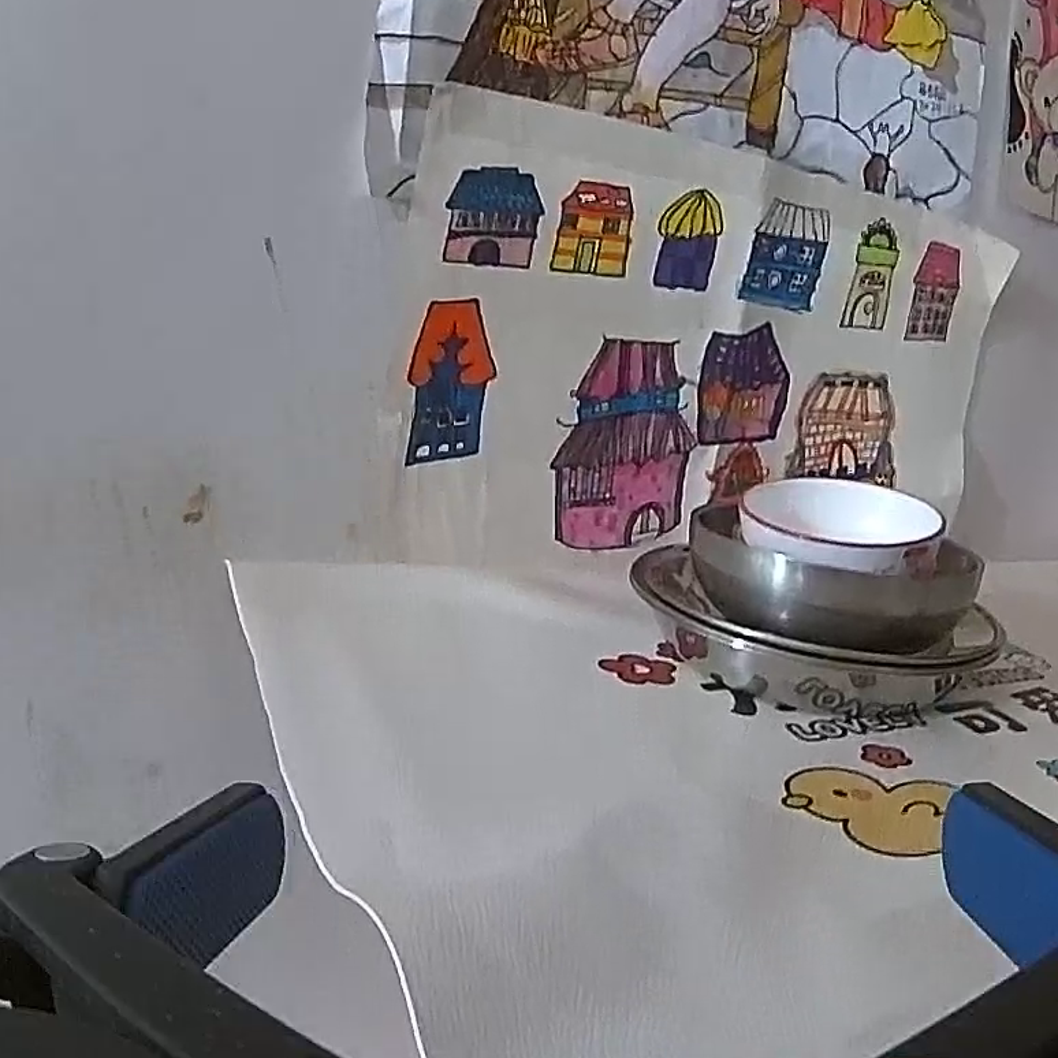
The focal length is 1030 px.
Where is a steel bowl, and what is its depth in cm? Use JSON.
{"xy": [833, 607], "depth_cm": 38.1}
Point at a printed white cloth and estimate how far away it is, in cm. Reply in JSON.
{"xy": [604, 867], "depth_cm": 26.6}
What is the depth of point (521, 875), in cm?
25.7
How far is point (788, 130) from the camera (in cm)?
51.7
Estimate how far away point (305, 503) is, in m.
0.465
